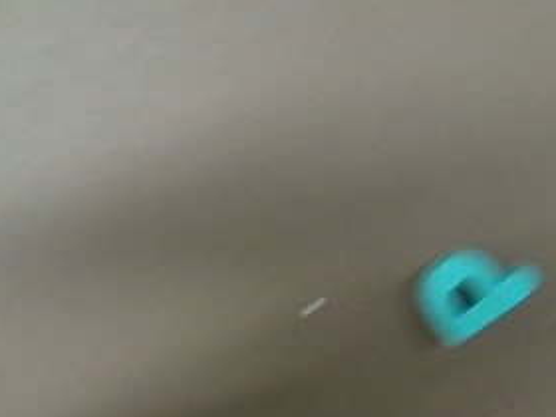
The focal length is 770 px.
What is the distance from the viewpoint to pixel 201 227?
9.15 inches

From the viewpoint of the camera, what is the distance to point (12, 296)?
0.736 feet

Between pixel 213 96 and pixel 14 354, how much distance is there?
0.320 ft

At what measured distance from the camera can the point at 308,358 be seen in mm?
241

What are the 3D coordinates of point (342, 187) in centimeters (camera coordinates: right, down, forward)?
(1.9, -0.6, 23.8)

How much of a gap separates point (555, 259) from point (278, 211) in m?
0.09

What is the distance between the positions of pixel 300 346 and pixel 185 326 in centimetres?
3.7

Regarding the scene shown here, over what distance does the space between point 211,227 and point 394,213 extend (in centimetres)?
5.6

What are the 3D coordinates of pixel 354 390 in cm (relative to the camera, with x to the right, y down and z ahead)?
(2.5, 5.9, 24.5)

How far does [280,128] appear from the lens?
0.23 meters

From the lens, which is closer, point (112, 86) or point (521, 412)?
point (112, 86)

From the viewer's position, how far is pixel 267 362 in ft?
0.79

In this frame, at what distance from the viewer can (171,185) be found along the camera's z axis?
9.05 inches

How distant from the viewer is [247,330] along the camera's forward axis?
237mm

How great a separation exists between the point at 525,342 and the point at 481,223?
0.04 metres

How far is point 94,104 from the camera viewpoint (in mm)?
224

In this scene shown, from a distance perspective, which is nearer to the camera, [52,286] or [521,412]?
[52,286]

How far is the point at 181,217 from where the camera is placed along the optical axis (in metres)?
0.23

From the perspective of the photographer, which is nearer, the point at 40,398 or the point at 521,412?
the point at 40,398

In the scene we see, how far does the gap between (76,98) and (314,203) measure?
7.6 cm

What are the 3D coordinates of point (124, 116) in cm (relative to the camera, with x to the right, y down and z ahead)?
(-4.5, -2.6, 22.6)
